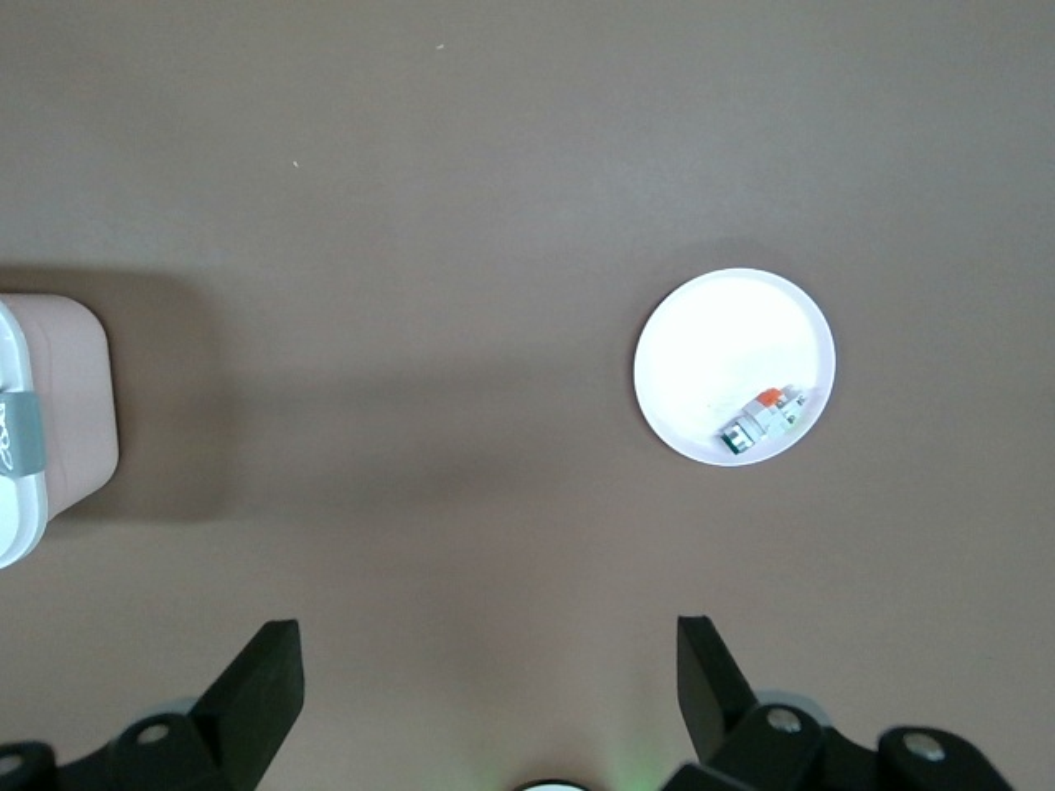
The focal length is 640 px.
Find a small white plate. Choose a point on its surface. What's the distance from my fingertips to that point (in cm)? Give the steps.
Where the fingertips would meet: pixel (489, 630), depth ≈ 16.4 cm
Small white plate: pixel (737, 333), depth ≈ 59.7 cm
Forward = object depth − fingertip depth = 59.7 − 16.4 = 43.3 cm
Right of the fingertips ≈ 20.4 cm
Down from the fingertips ≈ -12.0 cm
Straight-line distance = √(forward² + right² + down²) = √(43.3² + 20.4² + (-12.0)²) = 49.3 cm
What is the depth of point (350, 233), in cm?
59.3
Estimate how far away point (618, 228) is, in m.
0.586
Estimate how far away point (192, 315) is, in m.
0.612
